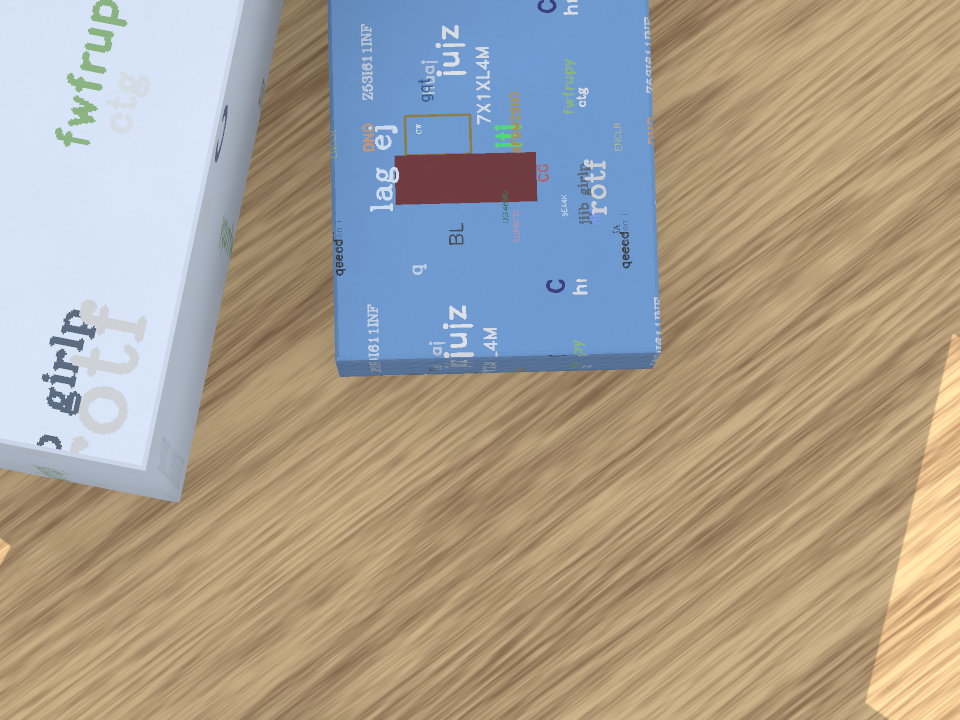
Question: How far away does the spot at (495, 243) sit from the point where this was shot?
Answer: 60 centimeters.

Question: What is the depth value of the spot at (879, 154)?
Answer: 63 centimeters.

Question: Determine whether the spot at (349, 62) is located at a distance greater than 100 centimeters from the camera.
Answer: No.

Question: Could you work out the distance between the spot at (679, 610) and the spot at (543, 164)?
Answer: 10 centimeters.

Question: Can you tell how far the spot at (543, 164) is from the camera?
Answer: 60 centimeters.

